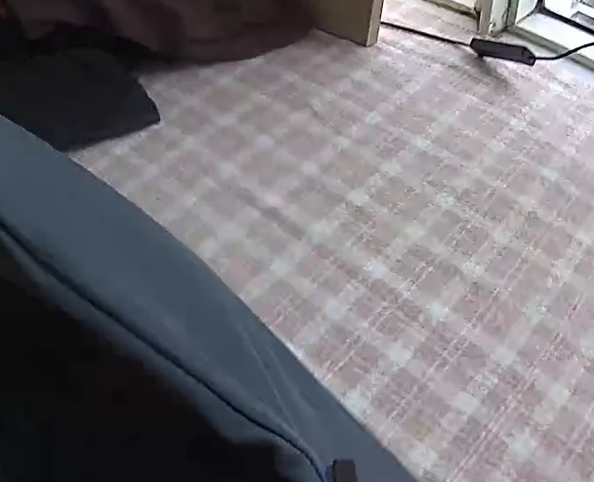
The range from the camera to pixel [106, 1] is 44.1cm.
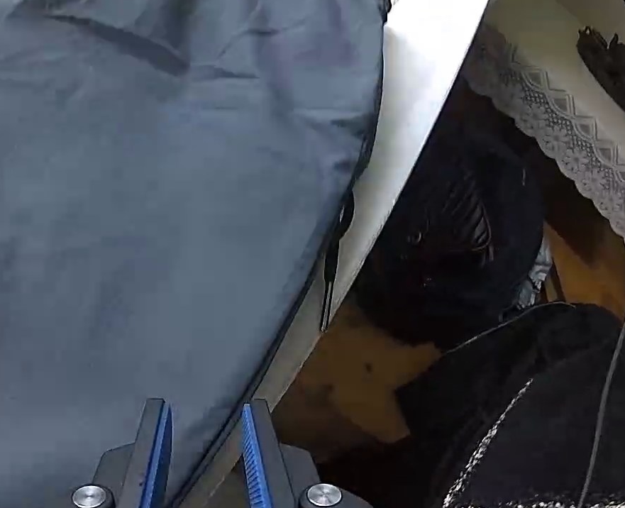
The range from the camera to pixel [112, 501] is 6.3cm.
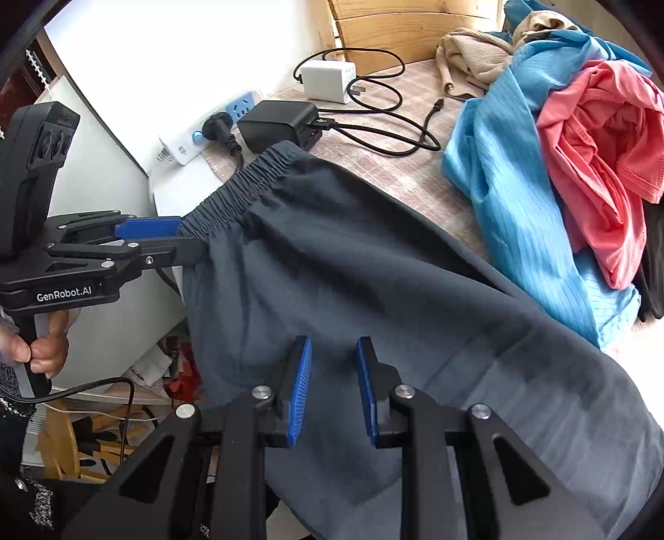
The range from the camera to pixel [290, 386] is 8.2cm.
